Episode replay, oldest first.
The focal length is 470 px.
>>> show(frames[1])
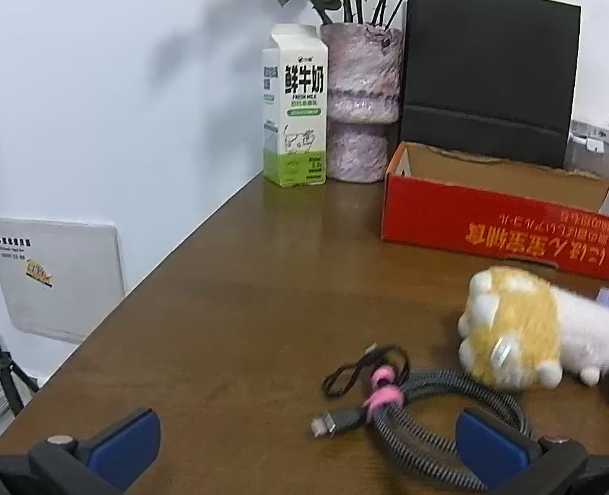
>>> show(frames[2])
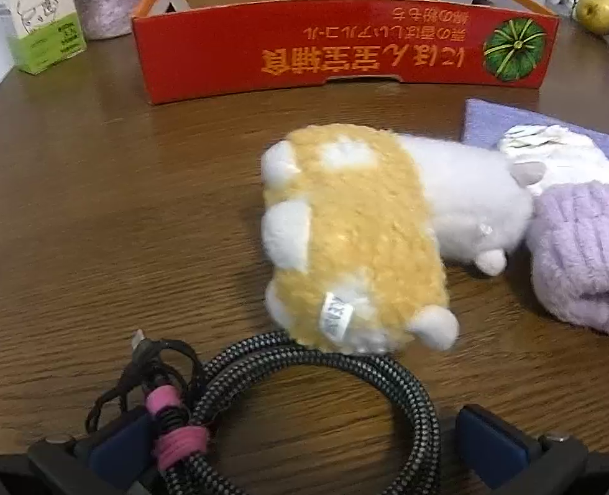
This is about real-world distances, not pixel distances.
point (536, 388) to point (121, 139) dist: 281mm
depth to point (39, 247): 219mm
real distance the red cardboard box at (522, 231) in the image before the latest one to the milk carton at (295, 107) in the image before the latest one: 340mm
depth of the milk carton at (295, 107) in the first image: 611mm
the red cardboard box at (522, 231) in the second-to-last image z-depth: 423mm
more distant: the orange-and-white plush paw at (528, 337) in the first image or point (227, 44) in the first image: point (227, 44) in the first image
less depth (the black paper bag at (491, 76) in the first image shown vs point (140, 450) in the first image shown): point (140, 450) in the first image shown
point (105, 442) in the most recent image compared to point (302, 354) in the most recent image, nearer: point (105, 442) in the most recent image
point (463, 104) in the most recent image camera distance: 315mm
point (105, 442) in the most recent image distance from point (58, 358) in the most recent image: 88mm
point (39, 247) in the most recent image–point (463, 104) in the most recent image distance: 292mm
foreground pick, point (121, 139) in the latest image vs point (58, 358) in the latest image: point (58, 358) in the latest image
